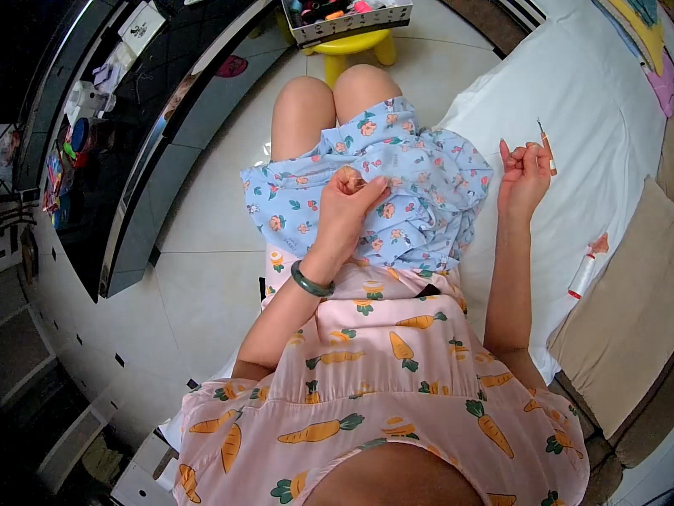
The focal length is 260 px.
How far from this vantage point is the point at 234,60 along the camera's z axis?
746 millimetres

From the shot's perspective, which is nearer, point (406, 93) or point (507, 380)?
point (507, 380)

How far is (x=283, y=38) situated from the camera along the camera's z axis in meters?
0.698

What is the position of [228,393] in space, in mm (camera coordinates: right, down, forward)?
(-130, 163, 253)

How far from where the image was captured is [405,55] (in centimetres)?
68.0

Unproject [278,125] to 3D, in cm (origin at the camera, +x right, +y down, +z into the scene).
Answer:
(-9.6, -19.7, 36.5)

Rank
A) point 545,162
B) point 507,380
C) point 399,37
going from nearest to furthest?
1. point 507,380
2. point 545,162
3. point 399,37

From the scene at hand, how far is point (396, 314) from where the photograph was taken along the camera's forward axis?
0.348 metres

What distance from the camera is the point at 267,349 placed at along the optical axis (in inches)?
13.44

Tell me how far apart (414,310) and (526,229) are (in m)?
0.202

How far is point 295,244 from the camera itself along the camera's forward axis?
38.9 centimetres

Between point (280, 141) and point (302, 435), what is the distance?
1.260ft

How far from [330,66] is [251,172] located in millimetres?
473

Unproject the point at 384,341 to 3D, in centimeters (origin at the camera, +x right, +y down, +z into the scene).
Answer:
(6.2, 11.9, 33.1)

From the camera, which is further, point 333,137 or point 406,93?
point 406,93

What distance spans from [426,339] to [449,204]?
0.206 m

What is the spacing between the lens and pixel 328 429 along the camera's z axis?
0.639 ft

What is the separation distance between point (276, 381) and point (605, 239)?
2.634ft

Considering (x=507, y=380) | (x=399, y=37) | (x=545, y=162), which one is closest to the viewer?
(x=507, y=380)

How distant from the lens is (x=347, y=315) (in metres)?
0.358

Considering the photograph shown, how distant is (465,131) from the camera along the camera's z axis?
40.3 cm

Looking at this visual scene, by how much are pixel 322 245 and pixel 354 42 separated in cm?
56.7

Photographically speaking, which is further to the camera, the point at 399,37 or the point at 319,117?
the point at 399,37
